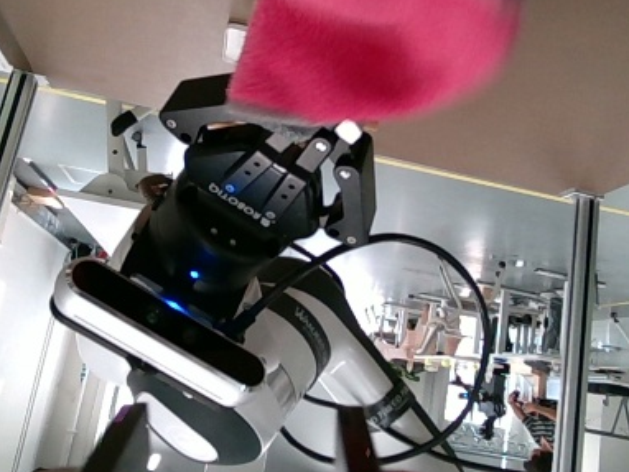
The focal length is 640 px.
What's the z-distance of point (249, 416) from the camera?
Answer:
39.8 centimeters
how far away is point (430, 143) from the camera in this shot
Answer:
118.4 centimeters
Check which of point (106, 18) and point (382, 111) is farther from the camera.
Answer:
Point (106, 18)
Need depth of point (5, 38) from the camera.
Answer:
103.5 centimeters
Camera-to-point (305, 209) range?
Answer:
37.7 centimeters
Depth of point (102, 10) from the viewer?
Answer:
89.4 centimeters
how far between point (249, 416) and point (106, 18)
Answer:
72.7 centimeters
